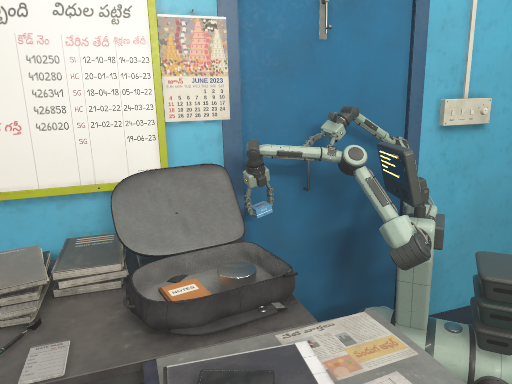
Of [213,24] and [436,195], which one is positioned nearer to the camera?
[213,24]

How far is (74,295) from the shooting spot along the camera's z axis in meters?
1.197

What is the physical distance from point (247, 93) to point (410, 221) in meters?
0.828

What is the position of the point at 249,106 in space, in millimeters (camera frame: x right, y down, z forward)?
(-27, -359, 1630)

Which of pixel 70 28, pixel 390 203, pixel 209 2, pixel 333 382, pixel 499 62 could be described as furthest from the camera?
pixel 499 62

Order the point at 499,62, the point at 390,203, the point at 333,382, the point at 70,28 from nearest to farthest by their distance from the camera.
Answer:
the point at 333,382 → the point at 390,203 → the point at 70,28 → the point at 499,62

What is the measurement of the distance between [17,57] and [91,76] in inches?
9.17

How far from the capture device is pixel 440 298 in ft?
7.259

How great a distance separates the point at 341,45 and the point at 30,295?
150.4 cm

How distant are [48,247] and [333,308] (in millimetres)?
1351

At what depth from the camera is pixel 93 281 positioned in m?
1.208

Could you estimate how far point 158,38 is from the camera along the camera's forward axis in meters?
1.450

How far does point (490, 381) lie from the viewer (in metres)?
1.244

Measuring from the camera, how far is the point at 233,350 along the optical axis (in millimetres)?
914

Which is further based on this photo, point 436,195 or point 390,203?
point 436,195

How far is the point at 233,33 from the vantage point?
1.528 metres

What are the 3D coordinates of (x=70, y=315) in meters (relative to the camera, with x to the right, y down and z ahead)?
(-0.518, 0.345, 1.085)

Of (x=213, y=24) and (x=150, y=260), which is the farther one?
(x=213, y=24)

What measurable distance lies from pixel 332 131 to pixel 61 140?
3.314 ft

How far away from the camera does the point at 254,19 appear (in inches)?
61.49

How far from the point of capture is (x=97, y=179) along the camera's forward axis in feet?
4.828

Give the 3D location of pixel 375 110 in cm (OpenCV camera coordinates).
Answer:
(56.3, -38.4, 183.1)

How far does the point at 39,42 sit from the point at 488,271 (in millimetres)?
1661
